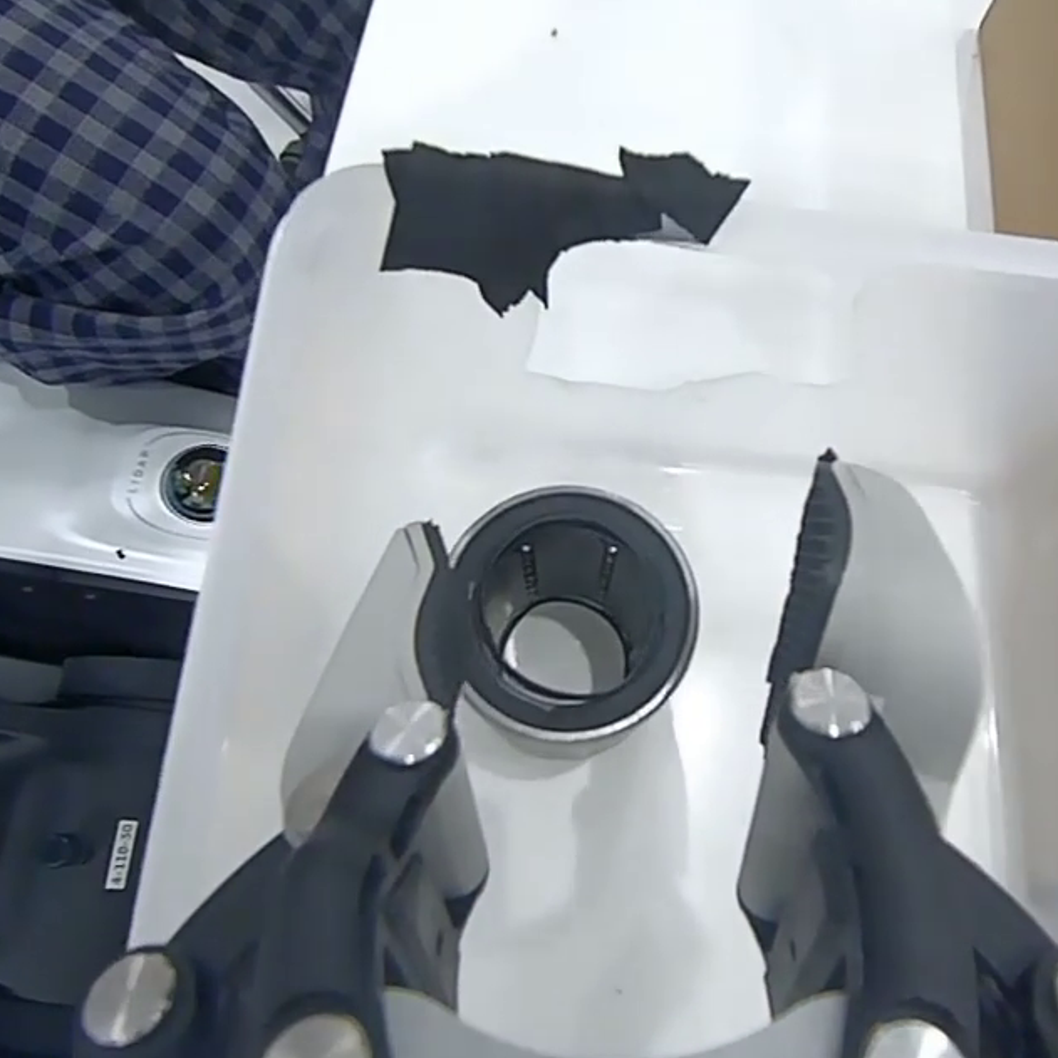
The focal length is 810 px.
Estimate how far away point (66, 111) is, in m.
0.35
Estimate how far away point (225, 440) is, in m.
0.47
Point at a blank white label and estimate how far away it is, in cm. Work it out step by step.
Location: (679, 329)
Endpoints: (549, 308), (842, 329)
Size in pixels = sqrt((842 - 549)**2 + (329 - 308)**2) = 294 px
Physical size ~ 6.7 cm
Distance = focal length * physical size / size in pixels = 810 * 6.7 / 294 = 18.5 cm
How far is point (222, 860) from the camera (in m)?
0.12
